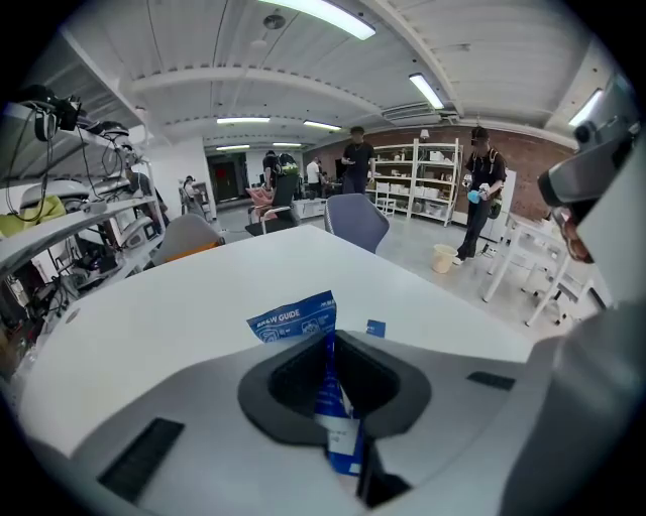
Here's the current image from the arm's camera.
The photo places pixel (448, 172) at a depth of 2.77 meters.
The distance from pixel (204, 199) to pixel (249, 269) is 5.45 meters.
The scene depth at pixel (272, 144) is 4.94 meters.
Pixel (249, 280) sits 0.23 meters from the camera.
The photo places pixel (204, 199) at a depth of 3.87 meters.
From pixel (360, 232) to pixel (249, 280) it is 0.67 meters.
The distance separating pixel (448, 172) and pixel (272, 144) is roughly 5.92 meters.
